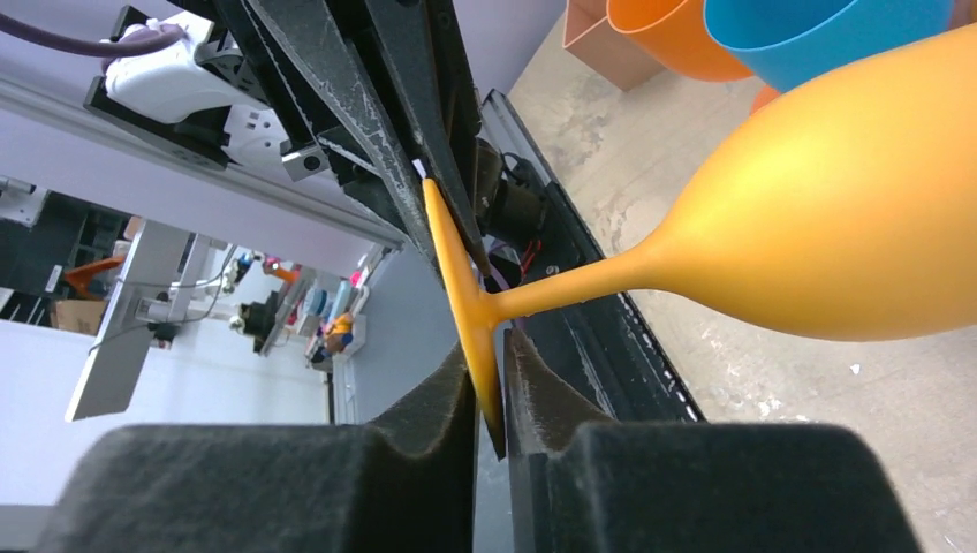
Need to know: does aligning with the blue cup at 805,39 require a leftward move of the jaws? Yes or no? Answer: No.
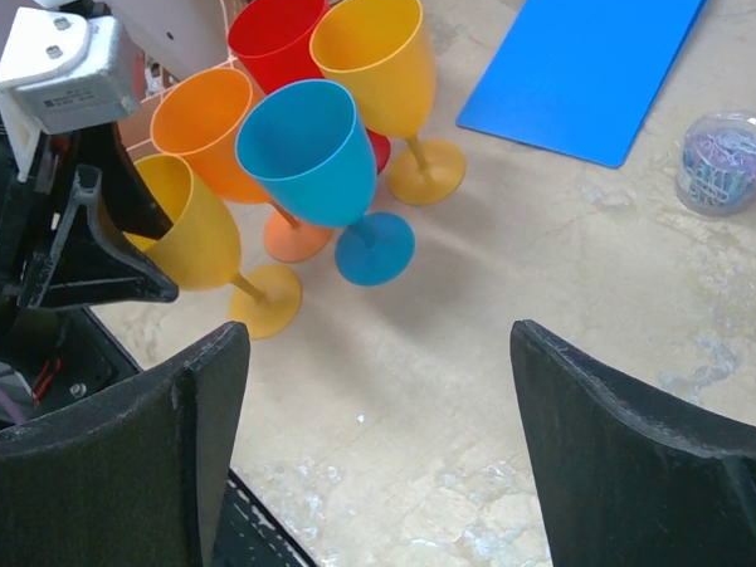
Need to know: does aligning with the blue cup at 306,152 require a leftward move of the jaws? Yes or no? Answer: Yes.
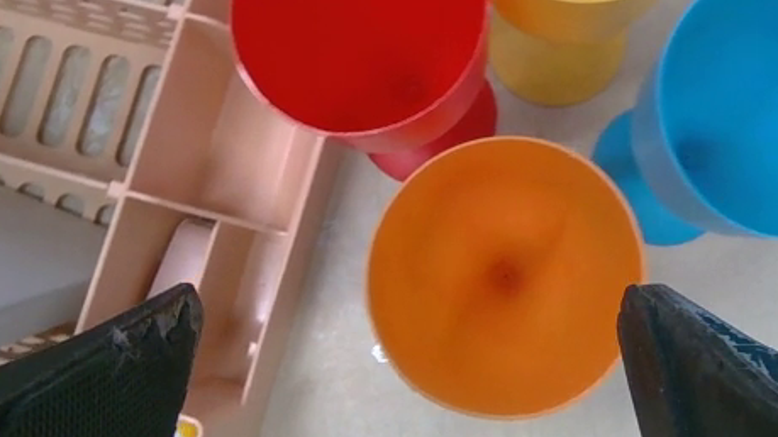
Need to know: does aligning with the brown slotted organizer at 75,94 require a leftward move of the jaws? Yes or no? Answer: Yes.
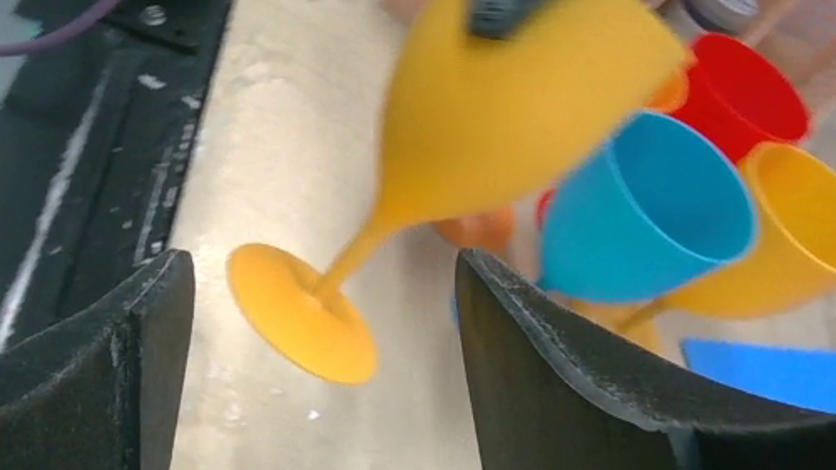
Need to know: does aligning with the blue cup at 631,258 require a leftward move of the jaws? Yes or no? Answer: No.
